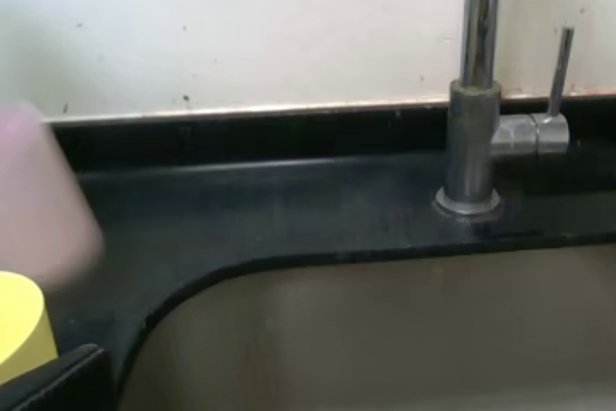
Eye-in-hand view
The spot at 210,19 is 12.8 centimetres above the counter.
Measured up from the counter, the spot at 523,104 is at 4.5 centimetres.
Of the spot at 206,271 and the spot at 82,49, the spot at 206,271 is lower.
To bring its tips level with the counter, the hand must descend 15.7 centimetres.
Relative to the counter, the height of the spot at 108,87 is 7.6 centimetres.
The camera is 23.7 centimetres above the counter.
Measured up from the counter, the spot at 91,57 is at 10.2 centimetres.
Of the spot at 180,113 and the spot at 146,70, the spot at 146,70 is higher.
